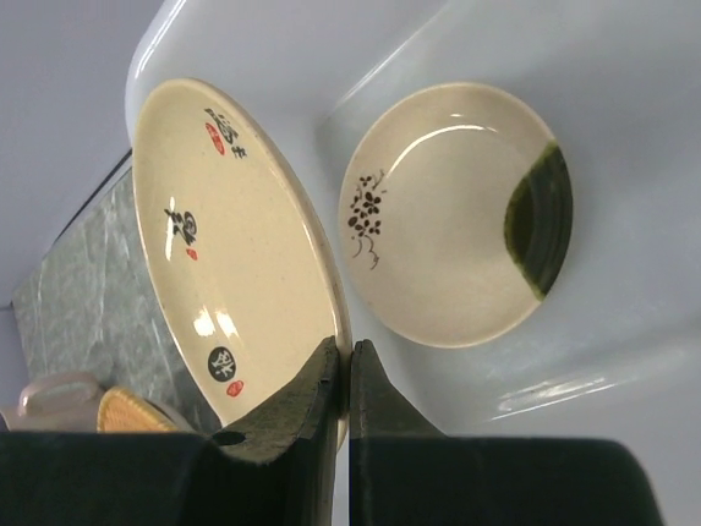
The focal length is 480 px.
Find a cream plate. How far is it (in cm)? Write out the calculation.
Pixel: (456, 202)
Opposite edges: (425, 90), (488, 339)
Apparent size = √((488 − 425)² + (339 − 90)²) = 257 px
Physical size ≈ 14.7 cm
Depth = focal length × physical size / apparent size = 480 × 14.7 / 257 = 27.5 cm
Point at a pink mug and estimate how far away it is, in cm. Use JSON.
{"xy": [59, 403], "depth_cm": 58.3}
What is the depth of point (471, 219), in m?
0.278
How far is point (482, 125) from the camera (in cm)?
26.4
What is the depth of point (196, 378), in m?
0.238
